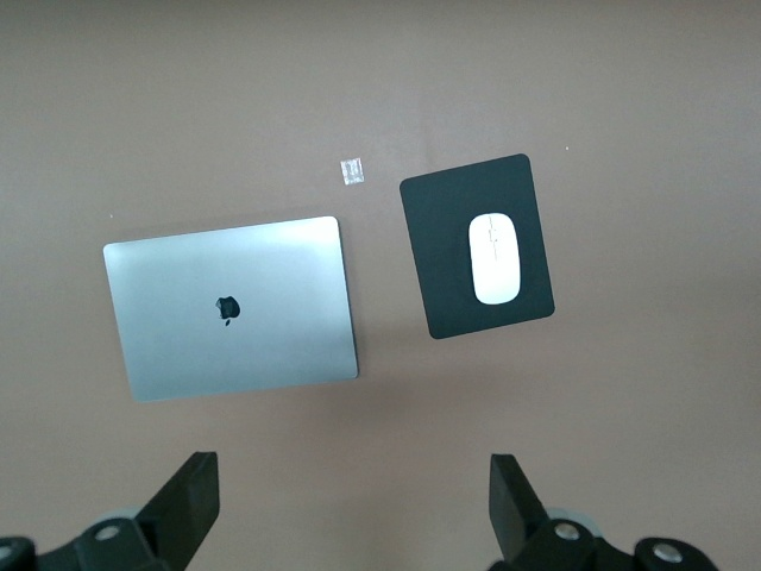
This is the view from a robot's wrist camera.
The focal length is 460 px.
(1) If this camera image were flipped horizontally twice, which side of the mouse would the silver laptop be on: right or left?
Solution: left
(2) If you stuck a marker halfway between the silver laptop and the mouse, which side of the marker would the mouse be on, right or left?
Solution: right
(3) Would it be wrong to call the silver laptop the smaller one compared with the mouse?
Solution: yes
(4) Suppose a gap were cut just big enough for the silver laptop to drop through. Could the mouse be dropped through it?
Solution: yes
